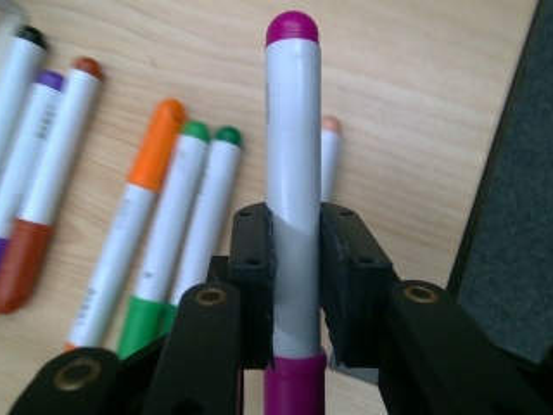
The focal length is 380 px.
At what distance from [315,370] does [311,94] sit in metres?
0.071

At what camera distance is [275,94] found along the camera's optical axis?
0.101 metres

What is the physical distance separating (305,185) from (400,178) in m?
0.108

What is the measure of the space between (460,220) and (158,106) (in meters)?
0.159

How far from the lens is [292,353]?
0.093 m

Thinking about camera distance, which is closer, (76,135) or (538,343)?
(76,135)

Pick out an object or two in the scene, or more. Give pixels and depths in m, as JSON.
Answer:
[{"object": "magenta cap", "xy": [294, 388], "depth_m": 0.093}]

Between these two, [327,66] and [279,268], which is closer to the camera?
[279,268]

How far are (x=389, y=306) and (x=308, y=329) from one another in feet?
0.093

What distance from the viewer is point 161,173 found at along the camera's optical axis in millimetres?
183

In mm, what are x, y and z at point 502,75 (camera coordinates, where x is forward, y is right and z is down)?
(195, 115, -67)

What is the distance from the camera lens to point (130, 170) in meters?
0.182

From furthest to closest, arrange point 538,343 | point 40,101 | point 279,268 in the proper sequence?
point 538,343 > point 40,101 > point 279,268

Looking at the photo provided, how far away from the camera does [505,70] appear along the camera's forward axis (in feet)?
0.641

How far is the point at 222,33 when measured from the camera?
20.2cm

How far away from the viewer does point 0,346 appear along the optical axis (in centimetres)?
18.4

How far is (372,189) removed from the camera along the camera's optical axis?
0.190 metres

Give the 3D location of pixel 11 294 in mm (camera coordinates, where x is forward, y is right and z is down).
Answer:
(174, -128, 42)
